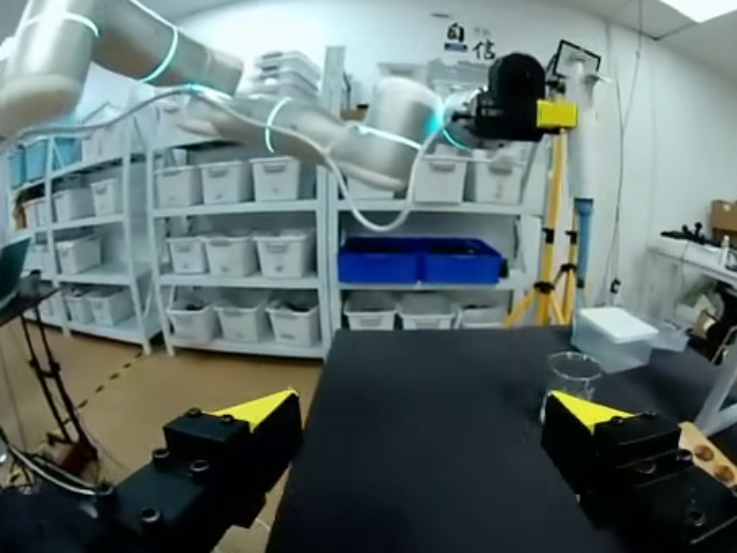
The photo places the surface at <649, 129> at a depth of one hundred eighty-six centimetres.
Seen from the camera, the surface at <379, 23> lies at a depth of one hundred ninety-two centimetres.
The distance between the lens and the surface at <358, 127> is forty-eight centimetres.
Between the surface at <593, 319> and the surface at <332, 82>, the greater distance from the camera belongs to the surface at <332, 82>.
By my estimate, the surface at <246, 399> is one hundred sixty-four centimetres from the camera.
